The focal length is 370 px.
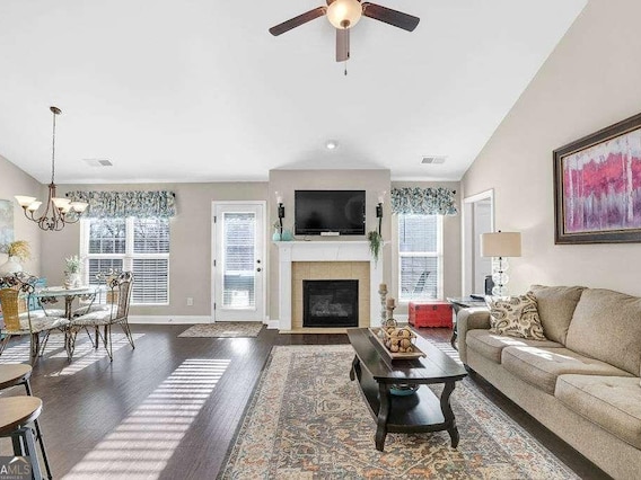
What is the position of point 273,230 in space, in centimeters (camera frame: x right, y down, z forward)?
(-75, -15, 588)

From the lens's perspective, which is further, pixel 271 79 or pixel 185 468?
pixel 271 79

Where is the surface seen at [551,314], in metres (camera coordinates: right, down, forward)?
(2.08, 0.68, 3.31)

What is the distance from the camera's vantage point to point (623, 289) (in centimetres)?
295

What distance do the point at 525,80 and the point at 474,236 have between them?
9.08 feet

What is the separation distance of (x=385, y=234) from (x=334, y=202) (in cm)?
96

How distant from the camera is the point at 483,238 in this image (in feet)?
14.2

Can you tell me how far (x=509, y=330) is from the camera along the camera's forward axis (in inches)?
133

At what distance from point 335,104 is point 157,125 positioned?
2376 millimetres

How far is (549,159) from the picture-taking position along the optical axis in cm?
388

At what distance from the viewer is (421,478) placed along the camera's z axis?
2082 millimetres

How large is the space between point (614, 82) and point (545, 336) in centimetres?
223

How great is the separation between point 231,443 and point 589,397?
7.26ft

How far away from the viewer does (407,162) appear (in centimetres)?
579

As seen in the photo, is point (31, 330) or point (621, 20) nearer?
point (621, 20)

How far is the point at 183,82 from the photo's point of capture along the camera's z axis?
4097 mm

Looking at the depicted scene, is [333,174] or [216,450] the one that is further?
[333,174]

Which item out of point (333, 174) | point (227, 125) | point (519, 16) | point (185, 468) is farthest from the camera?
point (333, 174)

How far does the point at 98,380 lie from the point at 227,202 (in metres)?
3.46

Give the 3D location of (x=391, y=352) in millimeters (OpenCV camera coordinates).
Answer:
(527, 838, 2738)

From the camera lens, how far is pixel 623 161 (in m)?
2.95

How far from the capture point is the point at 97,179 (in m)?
6.36

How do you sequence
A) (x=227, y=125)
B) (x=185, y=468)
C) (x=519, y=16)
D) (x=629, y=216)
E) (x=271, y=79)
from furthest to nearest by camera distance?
(x=227, y=125) > (x=271, y=79) > (x=519, y=16) > (x=629, y=216) > (x=185, y=468)
